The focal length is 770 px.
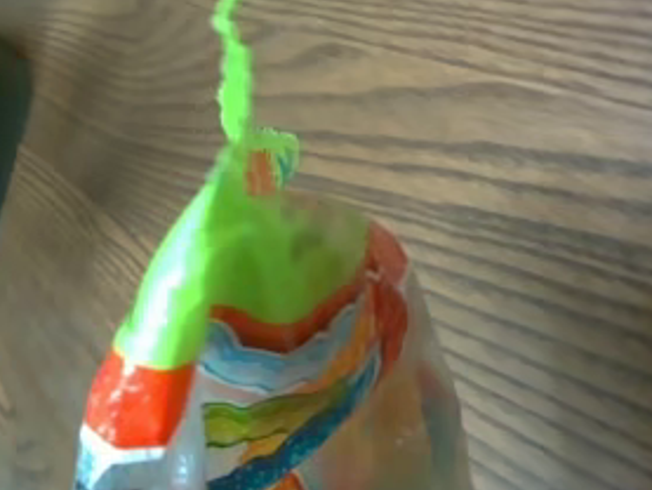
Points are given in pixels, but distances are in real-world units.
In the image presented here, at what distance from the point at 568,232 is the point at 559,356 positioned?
0.116ft

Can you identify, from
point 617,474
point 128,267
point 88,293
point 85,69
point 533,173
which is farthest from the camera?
point 85,69

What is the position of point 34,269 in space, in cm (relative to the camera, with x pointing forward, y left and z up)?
(49.8, 20.0, -1.7)

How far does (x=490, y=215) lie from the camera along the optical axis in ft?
0.830

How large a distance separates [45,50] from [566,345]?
438 millimetres

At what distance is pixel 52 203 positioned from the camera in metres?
0.489

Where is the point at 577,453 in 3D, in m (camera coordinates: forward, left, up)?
(0.224, -0.066, -0.056)

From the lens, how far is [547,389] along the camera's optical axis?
0.762 ft

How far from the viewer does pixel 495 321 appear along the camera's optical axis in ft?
0.808

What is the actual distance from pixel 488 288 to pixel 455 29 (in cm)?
8.9

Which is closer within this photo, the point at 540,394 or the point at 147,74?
the point at 540,394

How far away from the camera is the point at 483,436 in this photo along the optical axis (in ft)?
0.800

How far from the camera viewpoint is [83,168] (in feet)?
1.509

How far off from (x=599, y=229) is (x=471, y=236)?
4.0 cm

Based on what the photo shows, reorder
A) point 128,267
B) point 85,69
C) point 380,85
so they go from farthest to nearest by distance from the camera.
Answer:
point 85,69
point 128,267
point 380,85

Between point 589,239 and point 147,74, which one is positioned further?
point 147,74

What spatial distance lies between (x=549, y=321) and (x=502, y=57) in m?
0.085

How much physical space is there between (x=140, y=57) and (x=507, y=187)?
25.6 centimetres

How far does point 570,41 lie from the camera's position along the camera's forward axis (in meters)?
0.243

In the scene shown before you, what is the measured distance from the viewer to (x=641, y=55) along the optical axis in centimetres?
22.8

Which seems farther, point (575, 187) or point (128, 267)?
point (128, 267)

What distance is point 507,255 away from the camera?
0.247 metres

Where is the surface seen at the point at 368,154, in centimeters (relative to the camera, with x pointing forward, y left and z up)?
(29.3, -1.4, 3.3)
